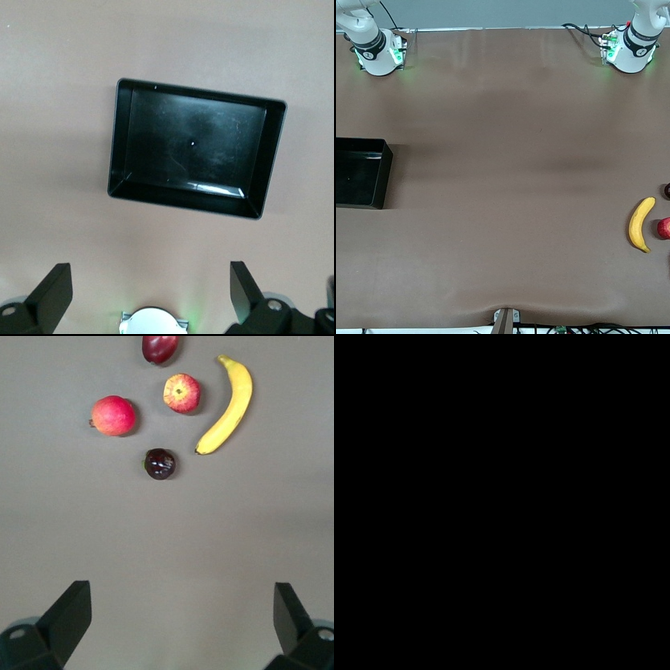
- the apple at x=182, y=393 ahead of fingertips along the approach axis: 40.5 centimetres
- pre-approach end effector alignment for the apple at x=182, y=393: 2.6 centimetres to the left, 18.2 centimetres up
